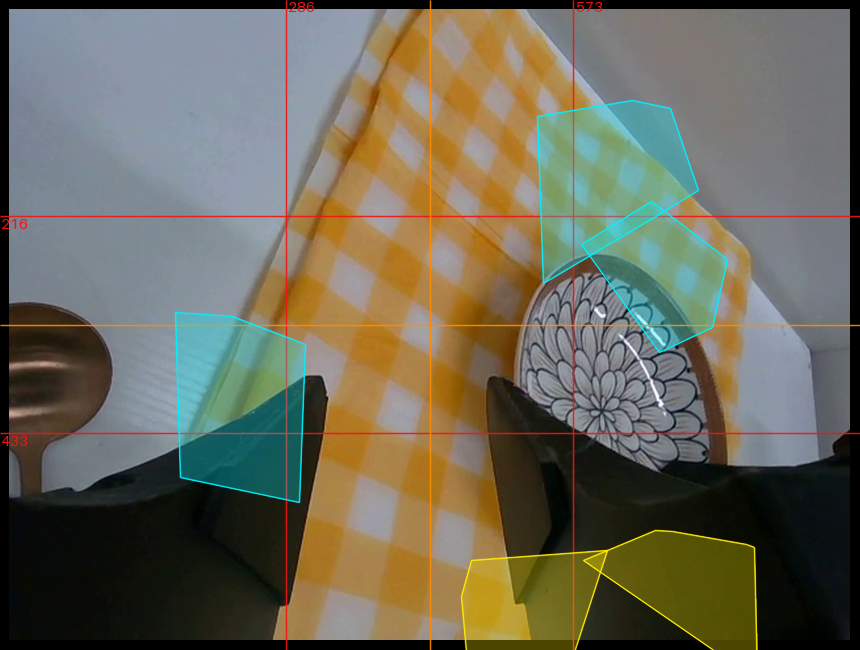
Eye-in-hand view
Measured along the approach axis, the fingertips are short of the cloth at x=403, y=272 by 12.7 centimeters.
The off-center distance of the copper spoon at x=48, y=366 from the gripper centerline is 12.1 centimeters left.
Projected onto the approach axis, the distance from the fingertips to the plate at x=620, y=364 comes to 14.6 centimeters.
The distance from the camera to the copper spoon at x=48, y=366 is 16.8 centimeters.
